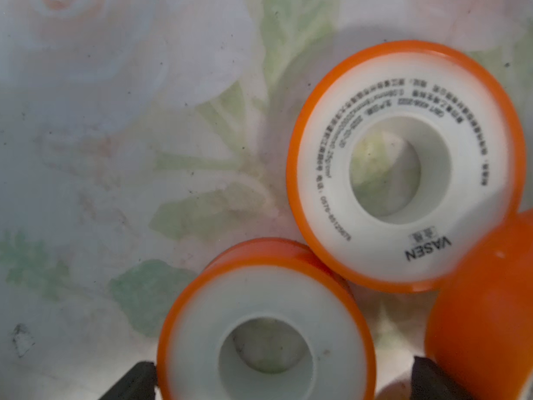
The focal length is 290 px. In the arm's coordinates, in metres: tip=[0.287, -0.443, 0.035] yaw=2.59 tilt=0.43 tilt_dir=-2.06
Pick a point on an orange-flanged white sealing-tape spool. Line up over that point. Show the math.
Orange-flanged white sealing-tape spool: pixel (267, 289)
Where the gripper would land: (283, 334)
Gap right in the picture: about -0.004 m
Gap up in the picture: about 0.024 m
Picture right, in the arm's axes = (cos(yaw), sin(yaw)) = (cos(2.59), sin(2.59)) = (-0.852, 0.524)
Picture up, in the arm's axes = (-sin(yaw), cos(yaw)) = (-0.524, -0.852)
Move = gap right * picture right + gap up * picture up = -0.004 * (-0.852, 0.524) + 0.024 * (-0.524, -0.852) = (-0.009, -0.023) m
Goal = tip + move = (0.287, -0.443) + (-0.009, -0.023) = (0.278, -0.466) m
Length of the move = sqrt((-0.009)^2 + (-0.023)^2) = 0.025 m
Already lined up (within 0.02 m)? 0.025 >= 0.02, so no
